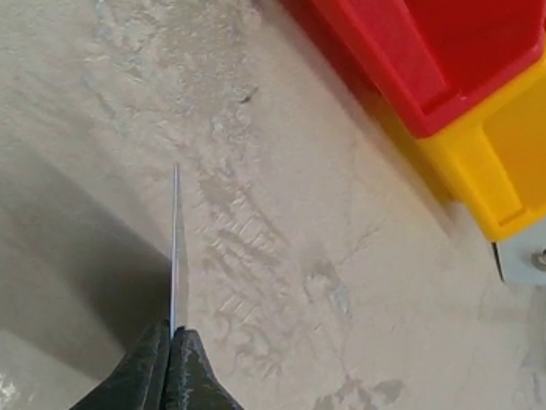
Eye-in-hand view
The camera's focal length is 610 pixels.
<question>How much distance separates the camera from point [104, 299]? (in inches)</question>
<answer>Approximately 7.8 in</answer>
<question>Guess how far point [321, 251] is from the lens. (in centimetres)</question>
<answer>Approximately 30.0 cm</answer>
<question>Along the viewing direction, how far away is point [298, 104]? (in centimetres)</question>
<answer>Approximately 28.7 cm</answer>
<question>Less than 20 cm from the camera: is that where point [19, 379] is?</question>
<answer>Yes</answer>
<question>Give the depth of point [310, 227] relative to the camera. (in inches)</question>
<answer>Approximately 11.5 in</answer>
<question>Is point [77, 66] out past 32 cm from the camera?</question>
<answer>No</answer>
